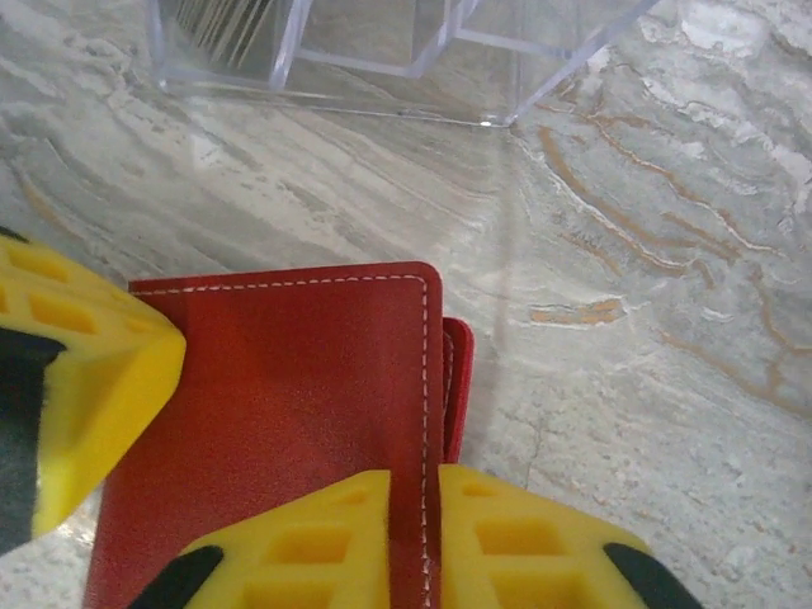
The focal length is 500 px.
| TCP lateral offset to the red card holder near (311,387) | Left by 2.1 centimetres. |
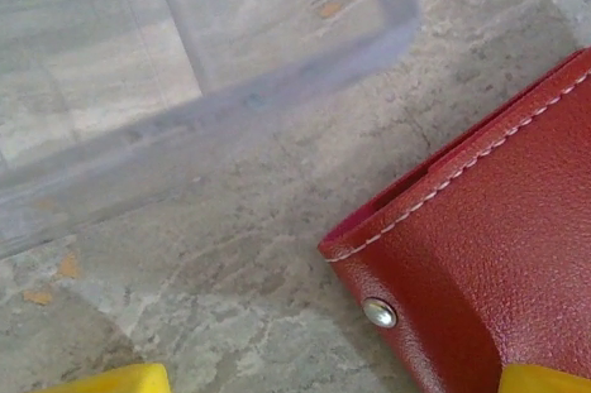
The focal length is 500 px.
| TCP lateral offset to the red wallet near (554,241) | Right by 4.0 centimetres. |
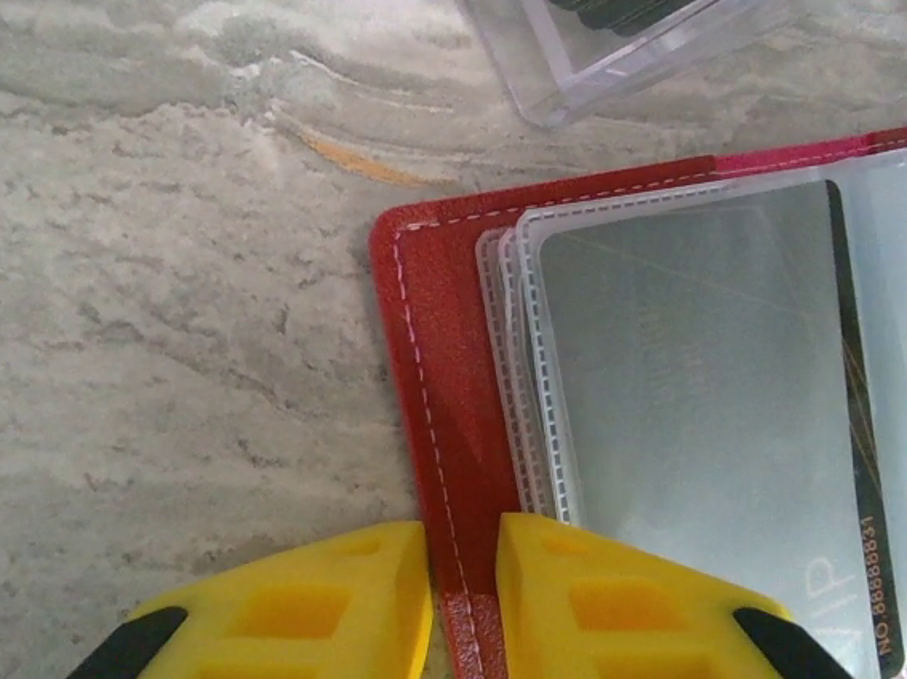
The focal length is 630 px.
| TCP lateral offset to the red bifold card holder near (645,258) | Right by 2.9 centimetres. |
